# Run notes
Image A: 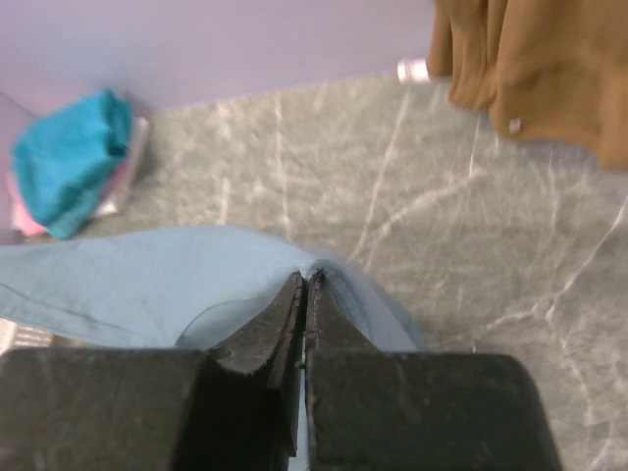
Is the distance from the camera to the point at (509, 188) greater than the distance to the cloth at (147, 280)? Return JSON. {"value": true}
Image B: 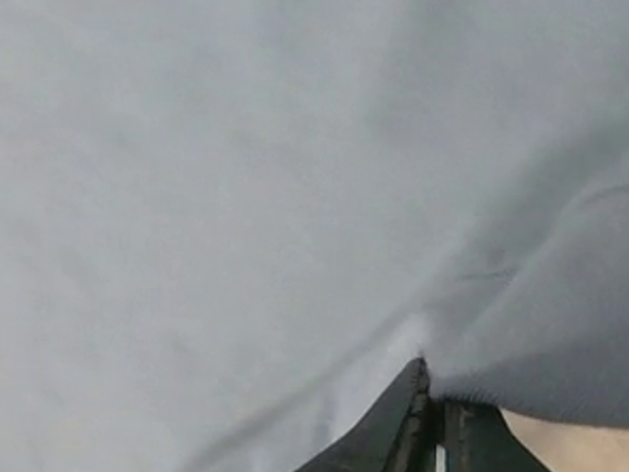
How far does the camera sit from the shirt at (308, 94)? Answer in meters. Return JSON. {"value_m": 0.205}
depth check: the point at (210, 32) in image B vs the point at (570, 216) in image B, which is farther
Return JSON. {"value": "point at (210, 32) in image B"}
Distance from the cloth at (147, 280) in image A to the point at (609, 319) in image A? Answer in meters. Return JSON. {"value_m": 0.457}
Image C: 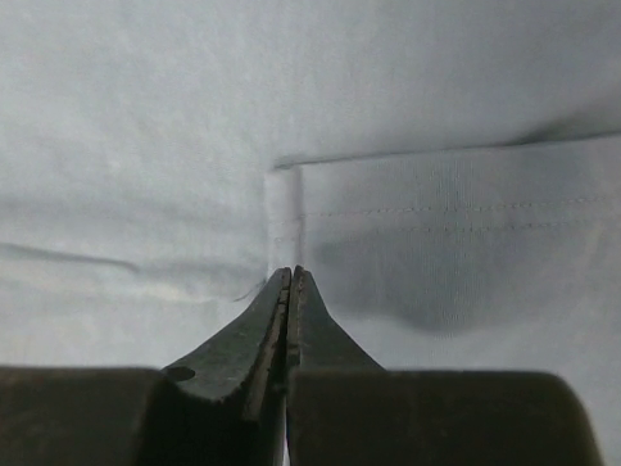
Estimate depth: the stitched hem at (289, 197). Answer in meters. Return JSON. {"value_m": 0.163}
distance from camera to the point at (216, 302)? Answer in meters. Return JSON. {"value_m": 0.179}
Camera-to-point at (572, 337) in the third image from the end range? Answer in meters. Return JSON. {"value_m": 0.408}
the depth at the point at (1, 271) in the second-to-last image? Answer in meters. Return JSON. {"value_m": 0.275}
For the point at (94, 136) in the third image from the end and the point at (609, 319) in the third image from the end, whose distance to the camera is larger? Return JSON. {"value": "point at (94, 136) in the third image from the end"}
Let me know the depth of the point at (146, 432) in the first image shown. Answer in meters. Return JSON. {"value_m": 0.030}
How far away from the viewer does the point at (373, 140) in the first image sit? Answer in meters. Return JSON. {"value_m": 0.579}
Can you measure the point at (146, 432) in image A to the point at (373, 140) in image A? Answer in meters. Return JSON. {"value_m": 0.578}
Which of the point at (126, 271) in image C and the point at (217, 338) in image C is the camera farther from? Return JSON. {"value": "point at (126, 271) in image C"}
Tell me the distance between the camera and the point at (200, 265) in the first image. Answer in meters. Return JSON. {"value_m": 0.290}
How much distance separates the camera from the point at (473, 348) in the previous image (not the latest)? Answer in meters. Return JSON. {"value_m": 0.191}
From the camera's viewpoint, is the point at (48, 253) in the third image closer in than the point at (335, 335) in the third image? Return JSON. {"value": false}
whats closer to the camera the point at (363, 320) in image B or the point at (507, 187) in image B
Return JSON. {"value": "point at (507, 187) in image B"}
